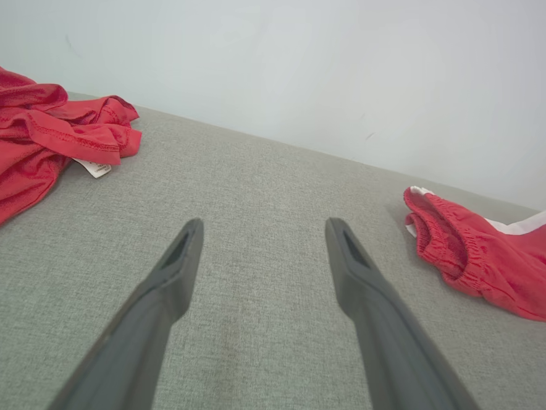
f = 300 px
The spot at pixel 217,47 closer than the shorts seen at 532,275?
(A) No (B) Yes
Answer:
(A) No
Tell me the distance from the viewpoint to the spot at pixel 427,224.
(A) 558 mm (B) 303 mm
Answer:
(B) 303 mm
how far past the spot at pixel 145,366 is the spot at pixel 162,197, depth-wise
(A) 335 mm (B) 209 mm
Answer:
(B) 209 mm
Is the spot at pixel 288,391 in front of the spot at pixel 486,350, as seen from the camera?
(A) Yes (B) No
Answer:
(A) Yes
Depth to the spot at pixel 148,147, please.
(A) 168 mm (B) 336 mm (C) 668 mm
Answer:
(B) 336 mm
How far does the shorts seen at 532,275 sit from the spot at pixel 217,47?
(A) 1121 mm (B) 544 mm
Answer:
(B) 544 mm
